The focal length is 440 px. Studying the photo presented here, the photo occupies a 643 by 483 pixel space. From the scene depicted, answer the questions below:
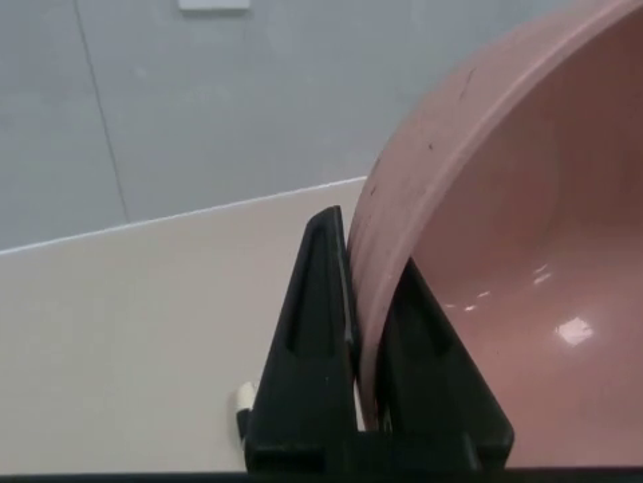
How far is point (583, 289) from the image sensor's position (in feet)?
0.51

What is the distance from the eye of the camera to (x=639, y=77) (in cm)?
11.6

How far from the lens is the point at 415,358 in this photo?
76 mm

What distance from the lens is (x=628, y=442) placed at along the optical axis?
141 mm

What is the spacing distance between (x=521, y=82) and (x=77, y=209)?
2.049ft

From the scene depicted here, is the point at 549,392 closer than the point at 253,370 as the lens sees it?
Yes

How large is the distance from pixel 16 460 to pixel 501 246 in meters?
0.40

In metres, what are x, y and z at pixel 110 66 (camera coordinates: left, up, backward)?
(0.246, 0.204, -0.501)

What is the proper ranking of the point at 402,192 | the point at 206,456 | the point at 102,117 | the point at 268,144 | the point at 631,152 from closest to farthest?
the point at 402,192, the point at 631,152, the point at 206,456, the point at 102,117, the point at 268,144

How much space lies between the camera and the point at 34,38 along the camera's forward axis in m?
0.45

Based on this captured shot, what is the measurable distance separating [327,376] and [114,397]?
0.39m

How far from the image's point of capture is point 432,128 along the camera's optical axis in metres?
0.08

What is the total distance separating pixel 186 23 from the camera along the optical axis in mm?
515

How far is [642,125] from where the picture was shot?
0.421 ft

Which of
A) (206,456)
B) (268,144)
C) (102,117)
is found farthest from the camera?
(268,144)

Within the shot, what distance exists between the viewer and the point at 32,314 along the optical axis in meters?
0.47

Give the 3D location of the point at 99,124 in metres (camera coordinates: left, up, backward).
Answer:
(0.274, 0.145, -0.531)

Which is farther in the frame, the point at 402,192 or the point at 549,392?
the point at 549,392

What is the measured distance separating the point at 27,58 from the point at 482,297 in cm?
52.6

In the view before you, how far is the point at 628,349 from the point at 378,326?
0.400 feet

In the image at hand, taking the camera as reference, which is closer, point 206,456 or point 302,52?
point 206,456

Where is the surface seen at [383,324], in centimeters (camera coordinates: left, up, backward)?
(-1.1, -1.5, -7.9)

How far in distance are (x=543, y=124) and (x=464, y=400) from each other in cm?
9.6
